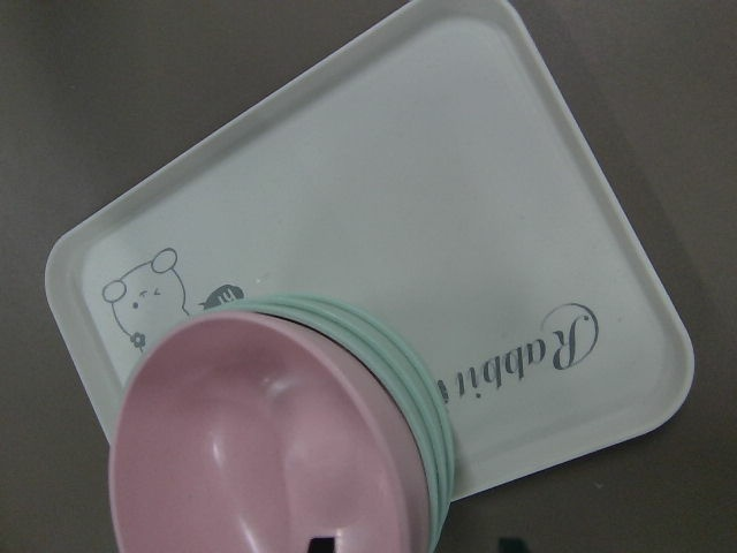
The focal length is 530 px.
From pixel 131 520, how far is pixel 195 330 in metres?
0.09

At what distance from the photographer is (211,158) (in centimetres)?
29.0

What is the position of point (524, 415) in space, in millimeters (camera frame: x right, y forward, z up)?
(73, 250, -66)

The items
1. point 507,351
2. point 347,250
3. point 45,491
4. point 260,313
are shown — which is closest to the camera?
point 260,313

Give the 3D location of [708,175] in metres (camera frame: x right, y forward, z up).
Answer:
(0.143, 0.225, 0.042)

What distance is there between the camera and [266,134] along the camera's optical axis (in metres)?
0.28

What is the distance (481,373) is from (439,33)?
0.536 ft

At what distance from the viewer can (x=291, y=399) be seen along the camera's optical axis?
0.850 ft

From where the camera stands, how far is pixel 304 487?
260mm

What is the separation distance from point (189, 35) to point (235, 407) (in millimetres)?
201

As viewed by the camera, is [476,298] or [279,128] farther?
[279,128]

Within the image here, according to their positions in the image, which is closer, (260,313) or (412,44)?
(260,313)

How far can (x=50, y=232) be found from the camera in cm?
32.8

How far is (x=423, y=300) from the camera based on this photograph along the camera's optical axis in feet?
0.86

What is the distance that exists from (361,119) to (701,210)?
6.27 inches

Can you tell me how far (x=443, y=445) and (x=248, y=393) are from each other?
95 mm

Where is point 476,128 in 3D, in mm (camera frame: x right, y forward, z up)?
(50, 250, 69)

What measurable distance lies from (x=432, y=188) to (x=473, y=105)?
0.04m

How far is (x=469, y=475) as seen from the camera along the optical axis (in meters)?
0.26

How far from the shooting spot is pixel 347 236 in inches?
10.70

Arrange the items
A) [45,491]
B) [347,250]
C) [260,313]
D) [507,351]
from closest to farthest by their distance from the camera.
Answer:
[260,313] → [507,351] → [347,250] → [45,491]

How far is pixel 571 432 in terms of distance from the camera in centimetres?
24.4

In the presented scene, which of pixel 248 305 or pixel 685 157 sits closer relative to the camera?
pixel 685 157
